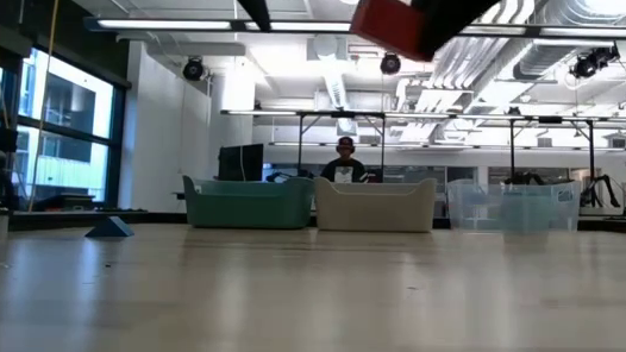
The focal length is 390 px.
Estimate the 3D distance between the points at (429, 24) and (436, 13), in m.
0.009
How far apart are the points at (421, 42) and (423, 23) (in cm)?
3.5
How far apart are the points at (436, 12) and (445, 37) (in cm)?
2.0
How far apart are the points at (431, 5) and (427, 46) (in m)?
0.047
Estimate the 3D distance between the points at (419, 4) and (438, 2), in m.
0.034
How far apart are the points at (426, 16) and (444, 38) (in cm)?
3.7
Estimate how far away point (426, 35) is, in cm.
28.0
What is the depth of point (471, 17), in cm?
27.7
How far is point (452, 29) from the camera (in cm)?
28.0
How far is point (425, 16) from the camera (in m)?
0.307
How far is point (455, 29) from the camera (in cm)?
28.0
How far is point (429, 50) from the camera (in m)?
0.286
